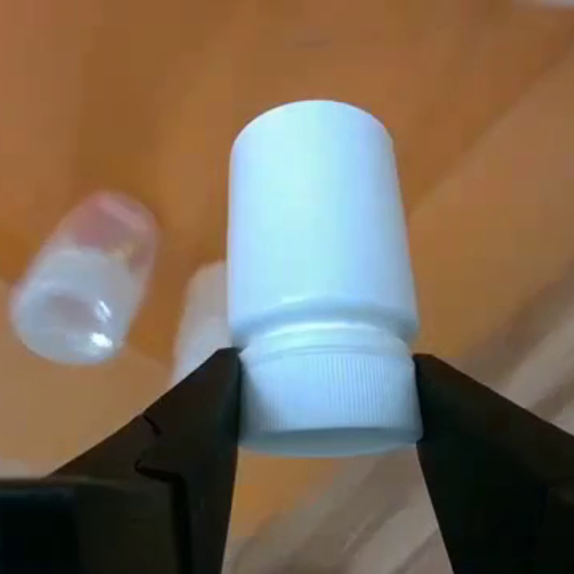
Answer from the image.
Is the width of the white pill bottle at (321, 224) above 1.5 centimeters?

Yep.

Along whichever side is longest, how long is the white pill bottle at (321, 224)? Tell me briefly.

That's around 7.5 centimeters.

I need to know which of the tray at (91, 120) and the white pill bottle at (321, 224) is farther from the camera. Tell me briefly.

The tray, it's more distant.

